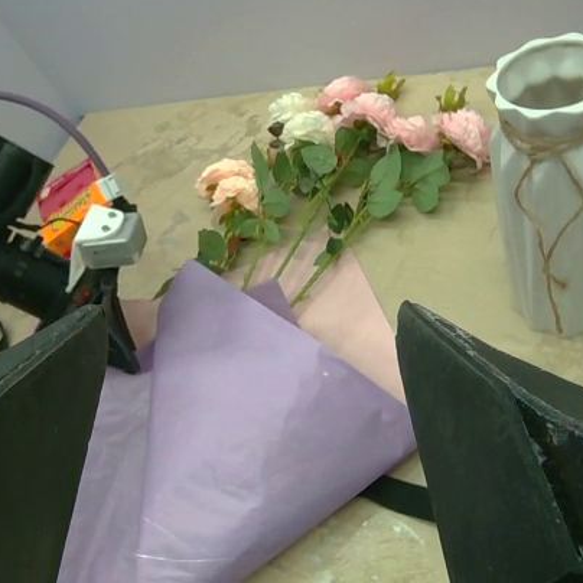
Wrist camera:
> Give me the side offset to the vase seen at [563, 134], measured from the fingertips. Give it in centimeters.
right by 17.1
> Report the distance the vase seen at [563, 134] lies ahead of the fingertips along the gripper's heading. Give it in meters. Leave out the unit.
0.164
